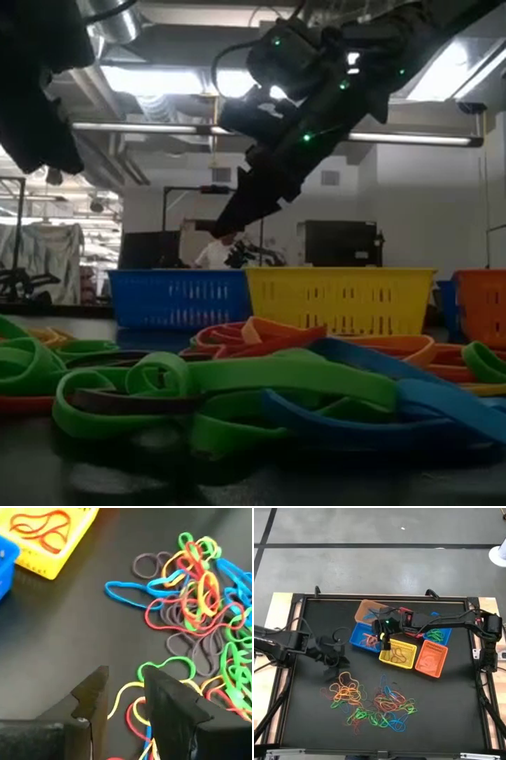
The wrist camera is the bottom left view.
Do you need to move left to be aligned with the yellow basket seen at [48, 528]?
yes
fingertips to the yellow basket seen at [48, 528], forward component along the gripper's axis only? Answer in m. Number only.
0.222
